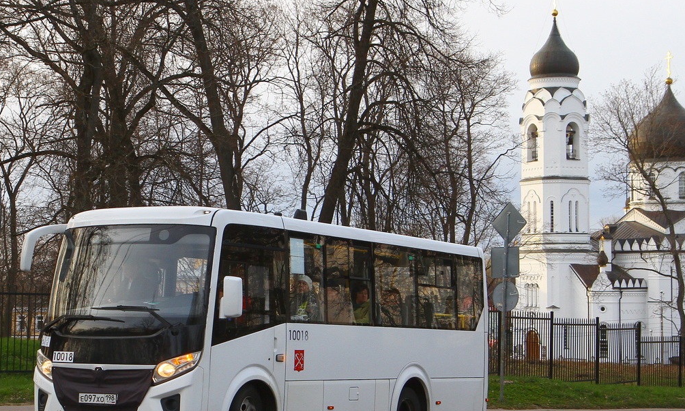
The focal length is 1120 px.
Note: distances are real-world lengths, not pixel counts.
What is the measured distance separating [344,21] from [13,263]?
16.7 metres

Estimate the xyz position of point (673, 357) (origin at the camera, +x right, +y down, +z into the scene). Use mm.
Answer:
(10476, 4810, 35852)

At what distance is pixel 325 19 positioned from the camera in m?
29.1

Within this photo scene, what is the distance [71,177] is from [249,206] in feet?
42.1

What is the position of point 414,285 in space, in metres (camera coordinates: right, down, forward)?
(0.99, 1.09, 15.42)

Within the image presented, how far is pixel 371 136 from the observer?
96.1 feet

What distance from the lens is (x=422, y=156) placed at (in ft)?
91.3

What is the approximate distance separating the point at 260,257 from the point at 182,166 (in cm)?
1280

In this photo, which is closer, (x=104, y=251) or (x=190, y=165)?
(x=104, y=251)

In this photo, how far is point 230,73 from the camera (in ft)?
84.5

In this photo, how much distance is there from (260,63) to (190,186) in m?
4.18

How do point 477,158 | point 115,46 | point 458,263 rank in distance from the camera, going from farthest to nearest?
point 477,158 > point 115,46 > point 458,263

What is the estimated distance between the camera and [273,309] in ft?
41.6

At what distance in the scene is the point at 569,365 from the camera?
32215 mm

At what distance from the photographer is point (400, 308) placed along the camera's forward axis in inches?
593

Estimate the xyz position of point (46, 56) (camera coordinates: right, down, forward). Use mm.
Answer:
(-6515, -3286, 24506)

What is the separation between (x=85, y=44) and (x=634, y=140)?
3895cm

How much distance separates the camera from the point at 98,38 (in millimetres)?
23334

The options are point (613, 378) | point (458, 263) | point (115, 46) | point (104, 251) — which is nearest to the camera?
point (104, 251)

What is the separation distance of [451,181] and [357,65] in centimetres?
399

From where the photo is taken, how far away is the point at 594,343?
32.5 m

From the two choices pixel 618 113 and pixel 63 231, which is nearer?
pixel 63 231

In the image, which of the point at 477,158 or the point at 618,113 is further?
the point at 618,113
